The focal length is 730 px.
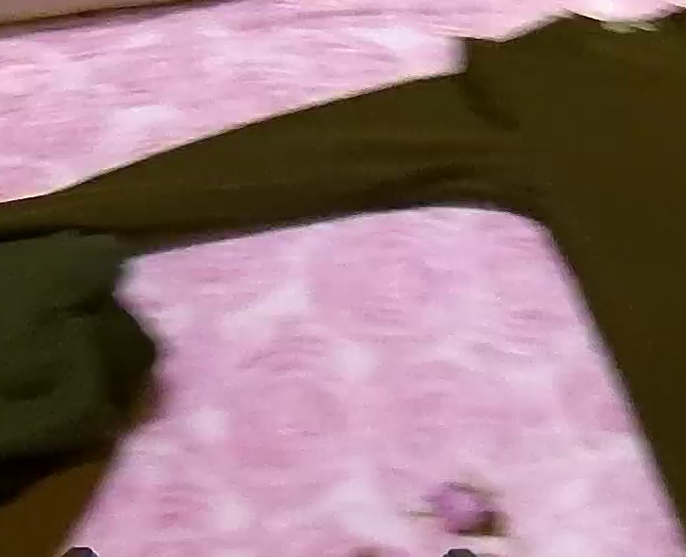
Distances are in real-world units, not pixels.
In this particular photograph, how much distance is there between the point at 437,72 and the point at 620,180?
219mm

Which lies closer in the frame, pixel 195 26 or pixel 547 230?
pixel 547 230

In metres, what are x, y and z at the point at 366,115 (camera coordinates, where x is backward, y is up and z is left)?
(-0.669, 0.151, -0.023)

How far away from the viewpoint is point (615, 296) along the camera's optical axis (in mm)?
523

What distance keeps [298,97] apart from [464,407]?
373 millimetres

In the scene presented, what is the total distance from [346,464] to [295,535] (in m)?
0.055

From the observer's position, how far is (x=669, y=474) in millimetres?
425

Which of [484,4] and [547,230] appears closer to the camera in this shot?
[547,230]

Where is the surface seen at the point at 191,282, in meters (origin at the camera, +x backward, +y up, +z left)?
(-0.554, -0.002, 0.115)

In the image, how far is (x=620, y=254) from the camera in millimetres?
549

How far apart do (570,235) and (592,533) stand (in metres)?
0.246

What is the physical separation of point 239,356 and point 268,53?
392 millimetres

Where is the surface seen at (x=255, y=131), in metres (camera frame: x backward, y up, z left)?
(-0.660, 0.135, 0.077)

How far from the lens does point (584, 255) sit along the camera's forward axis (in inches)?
21.63

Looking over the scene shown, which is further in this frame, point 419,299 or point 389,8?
point 389,8

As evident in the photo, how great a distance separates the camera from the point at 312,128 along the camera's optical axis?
0.657 m

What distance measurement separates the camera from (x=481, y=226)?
1.894ft

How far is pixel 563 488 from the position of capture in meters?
0.425

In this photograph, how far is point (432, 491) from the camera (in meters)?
0.429

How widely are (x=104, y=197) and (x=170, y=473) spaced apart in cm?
25.4

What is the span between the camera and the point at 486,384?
479 millimetres
